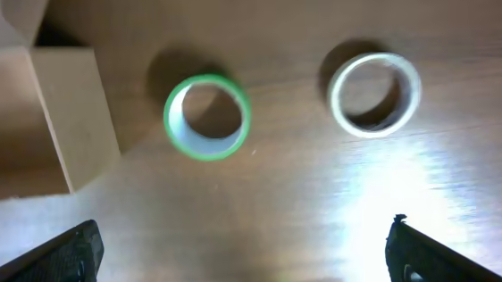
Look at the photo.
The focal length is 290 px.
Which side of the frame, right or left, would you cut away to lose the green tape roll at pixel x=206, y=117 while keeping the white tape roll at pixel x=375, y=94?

left

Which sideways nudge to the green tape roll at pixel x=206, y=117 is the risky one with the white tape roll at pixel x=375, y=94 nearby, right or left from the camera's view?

right

